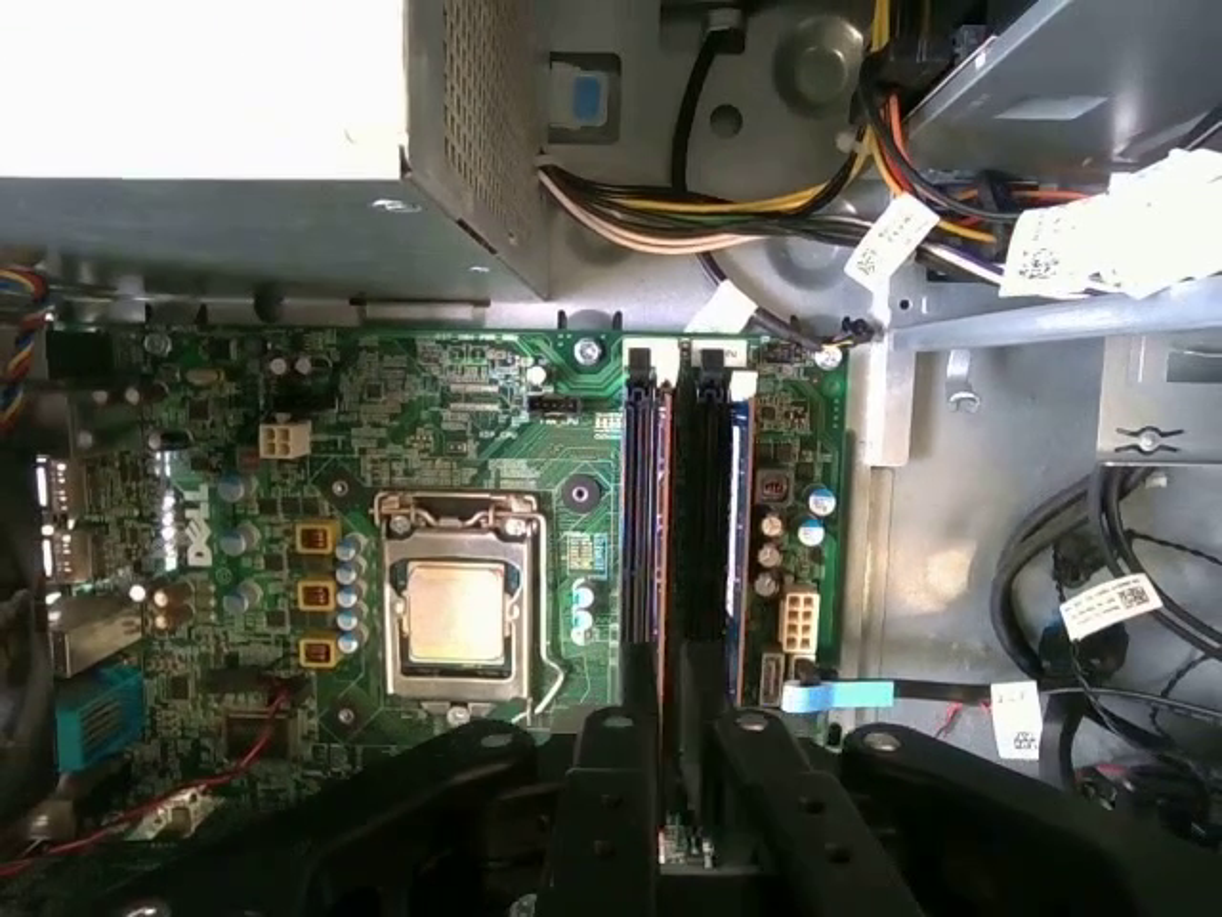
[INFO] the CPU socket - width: 49 mm
